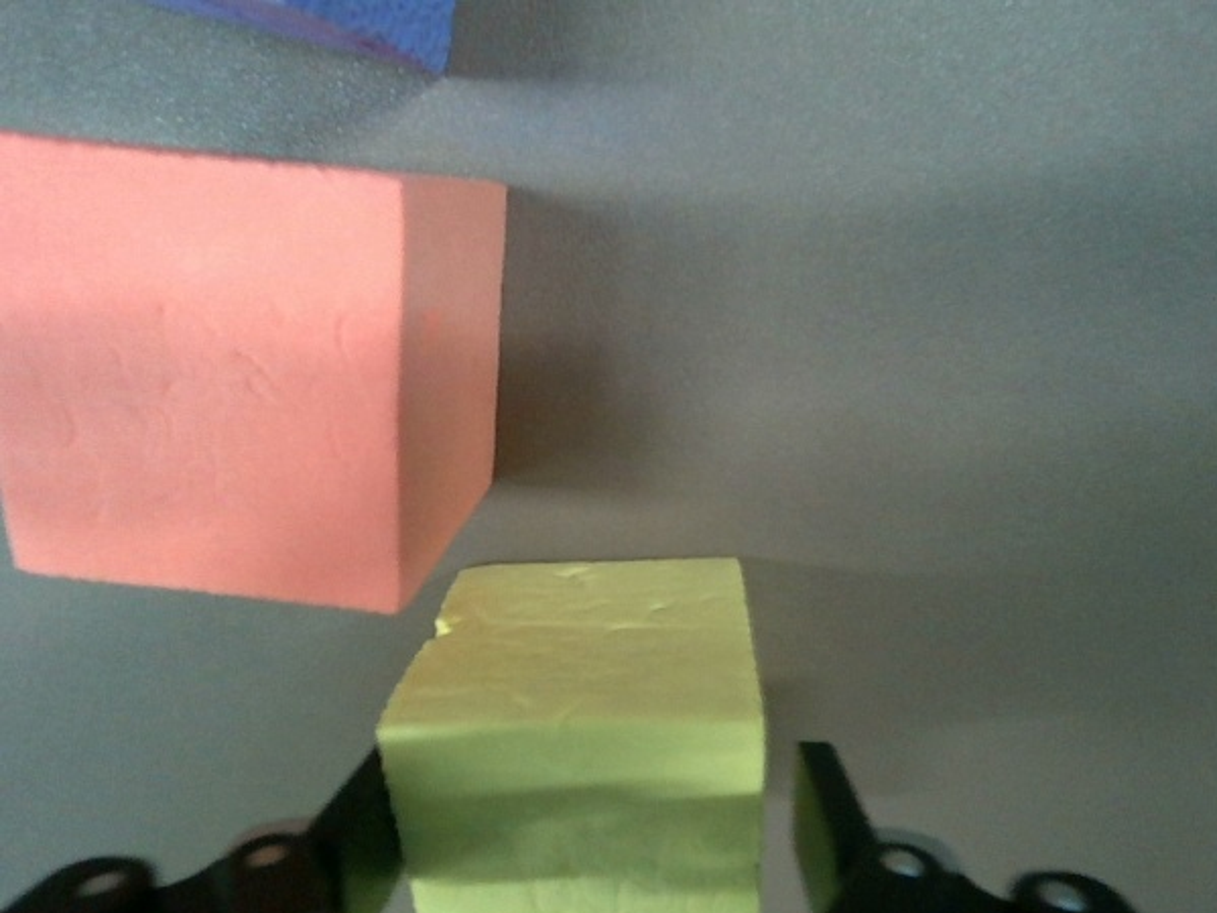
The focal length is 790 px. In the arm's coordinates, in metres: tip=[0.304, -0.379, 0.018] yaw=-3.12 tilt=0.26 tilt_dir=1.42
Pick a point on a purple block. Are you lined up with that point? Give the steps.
Purple block: at (409, 31)
Where the gripper would land: (607, 794)
Gap right in the image ≈ -0.026 m
Gap up in the image ≈ 0.142 m
Image right, in the arm's axes = (cos(yaw), sin(yaw)) = (cos(-3.12), sin(-3.12)) = (-1.000, -0.022)
Image up, in the arm's axes = (-sin(yaw), cos(yaw)) = (0.022, -1.000)
Move = gap right × image right + gap up × image up = -0.026 × (-1.000, -0.022) + 0.142 × (0.022, -1.000) = (0.029, -0.141) m
Target = tip + move = (0.304, -0.379) + (0.029, -0.141) = (0.333, -0.520) m
Length of the move = √(0.029² + (-0.141)²) = 0.144 m
Lined up (within 0.02 m)? 0.144 ≥ 0.02, so no
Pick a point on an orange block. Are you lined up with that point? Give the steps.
Orange block: at (250, 344)
Where the gripper would land: (607, 794)
Gap right in the image ≈ -0.039 m
Gap up in the image ≈ 0.099 m
Image right, in the arm's axes = (cos(yaw), sin(yaw)) = (cos(-3.12), sin(-3.12)) = (-1.000, -0.022)
Image up, in the arm's axes = (-sin(yaw), cos(yaw)) = (0.022, -1.000)
Move = gap right × image right + gap up × image up = -0.039 × (-1.000, -0.022) + 0.099 × (0.022, -1.000) = (0.041, -0.098) m
Target = tip + move = (0.304, -0.379) + (0.041, -0.098) = (0.345, -0.477) m
Length of the move = √(0.041² + (-0.098)²) = 0.106 m
Lined up (within 0.02 m)? 0.106 ≥ 0.02, so no
